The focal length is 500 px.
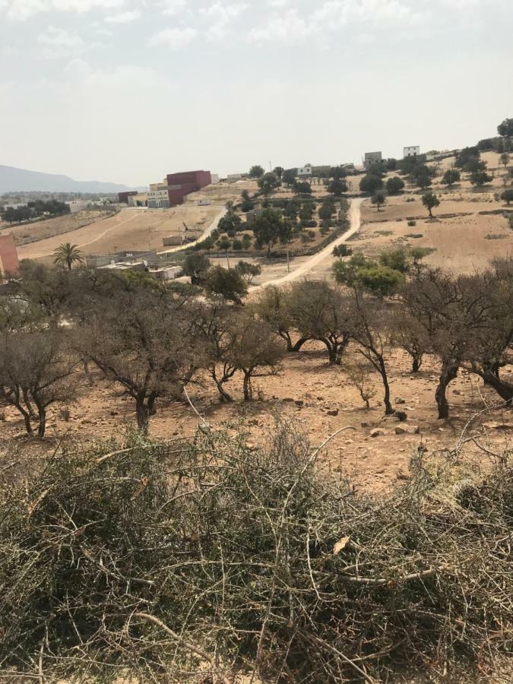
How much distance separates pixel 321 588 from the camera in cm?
432

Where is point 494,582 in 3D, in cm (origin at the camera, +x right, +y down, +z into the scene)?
(195, 197, 407)

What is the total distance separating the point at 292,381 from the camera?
21.7m

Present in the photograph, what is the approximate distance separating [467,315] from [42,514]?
12452 millimetres

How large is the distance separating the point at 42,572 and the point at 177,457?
5.48 feet

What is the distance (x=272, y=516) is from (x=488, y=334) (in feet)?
36.3

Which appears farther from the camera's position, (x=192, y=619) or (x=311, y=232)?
(x=311, y=232)

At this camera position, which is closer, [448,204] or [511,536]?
[511,536]

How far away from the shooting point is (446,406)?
1345 cm

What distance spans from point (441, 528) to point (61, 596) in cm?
367

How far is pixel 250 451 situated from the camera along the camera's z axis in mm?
5590

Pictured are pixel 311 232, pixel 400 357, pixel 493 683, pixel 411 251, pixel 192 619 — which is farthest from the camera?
pixel 311 232

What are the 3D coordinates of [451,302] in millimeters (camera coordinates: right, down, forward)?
(5720, -1173, 14617)

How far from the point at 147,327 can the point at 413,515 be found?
44.0 feet

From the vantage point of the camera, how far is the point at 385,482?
891 centimetres

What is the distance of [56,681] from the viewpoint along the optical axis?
4129mm

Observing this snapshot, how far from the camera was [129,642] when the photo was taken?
401 centimetres

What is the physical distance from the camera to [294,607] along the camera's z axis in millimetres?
4062

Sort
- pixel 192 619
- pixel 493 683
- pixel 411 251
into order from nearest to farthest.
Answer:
pixel 493 683, pixel 192 619, pixel 411 251

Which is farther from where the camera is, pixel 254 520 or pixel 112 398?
pixel 112 398

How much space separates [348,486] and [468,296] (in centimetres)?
1171

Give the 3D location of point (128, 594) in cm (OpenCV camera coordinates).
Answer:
(-113, 223, 439)

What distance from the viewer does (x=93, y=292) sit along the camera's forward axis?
31219 mm
